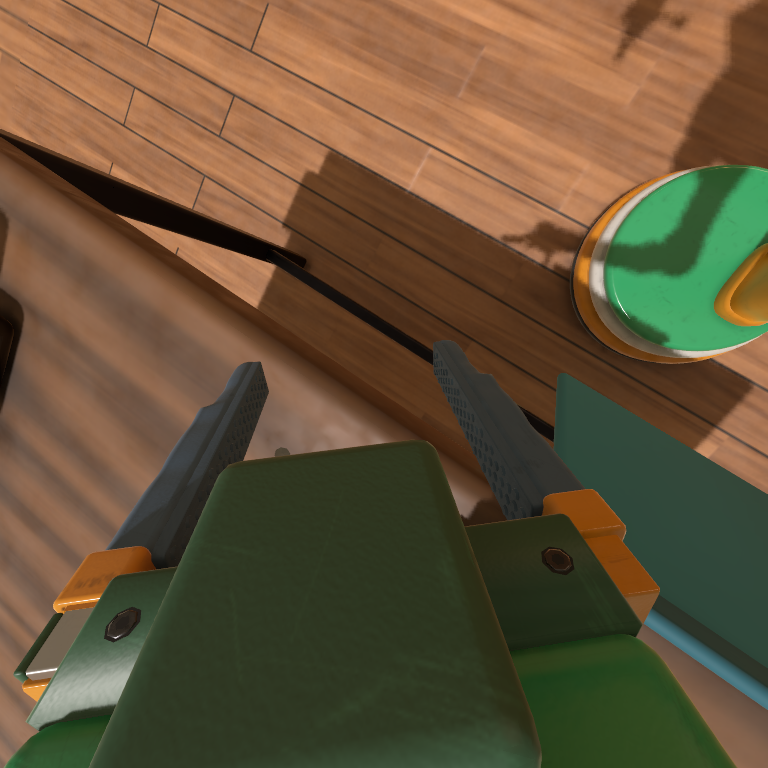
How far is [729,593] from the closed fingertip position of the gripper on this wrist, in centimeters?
21.5

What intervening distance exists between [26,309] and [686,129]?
1.243 m

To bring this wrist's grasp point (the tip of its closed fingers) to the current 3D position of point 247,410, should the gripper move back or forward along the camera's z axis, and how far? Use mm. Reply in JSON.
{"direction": "back", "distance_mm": 34}

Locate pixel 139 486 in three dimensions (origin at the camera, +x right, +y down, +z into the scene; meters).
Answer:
(-0.175, 0.073, 0.250)

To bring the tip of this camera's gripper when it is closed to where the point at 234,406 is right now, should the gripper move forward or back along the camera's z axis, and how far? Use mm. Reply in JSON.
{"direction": "back", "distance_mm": 41}

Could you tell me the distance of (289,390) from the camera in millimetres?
205

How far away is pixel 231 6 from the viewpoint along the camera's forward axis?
107.1 cm

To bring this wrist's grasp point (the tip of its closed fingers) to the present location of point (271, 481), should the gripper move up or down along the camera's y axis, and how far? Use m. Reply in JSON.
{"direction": "down", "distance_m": 0.021}

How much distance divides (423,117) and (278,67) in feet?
1.611

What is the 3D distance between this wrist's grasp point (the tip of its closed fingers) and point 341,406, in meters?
0.039

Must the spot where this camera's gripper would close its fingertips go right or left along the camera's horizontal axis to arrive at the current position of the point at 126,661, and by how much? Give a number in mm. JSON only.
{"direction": "left", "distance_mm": 19}

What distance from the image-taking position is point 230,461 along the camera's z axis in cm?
11.3

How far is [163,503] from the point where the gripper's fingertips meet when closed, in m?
0.098

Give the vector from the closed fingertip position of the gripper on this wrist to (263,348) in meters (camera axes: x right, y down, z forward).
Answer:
(-0.056, -0.013, 0.041)

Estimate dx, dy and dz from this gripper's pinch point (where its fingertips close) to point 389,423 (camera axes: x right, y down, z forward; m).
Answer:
(0.019, 0.031, 0.030)

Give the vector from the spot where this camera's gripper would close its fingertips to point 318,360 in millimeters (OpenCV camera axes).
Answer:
(-25, -6, 49)

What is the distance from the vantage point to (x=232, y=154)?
1140 mm

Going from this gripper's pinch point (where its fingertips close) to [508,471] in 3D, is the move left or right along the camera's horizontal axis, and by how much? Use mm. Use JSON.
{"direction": "right", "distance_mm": 48}

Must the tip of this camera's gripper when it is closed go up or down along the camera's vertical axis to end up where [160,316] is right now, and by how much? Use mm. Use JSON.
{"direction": "up", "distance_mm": 35}

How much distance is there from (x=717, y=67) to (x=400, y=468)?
1277 millimetres
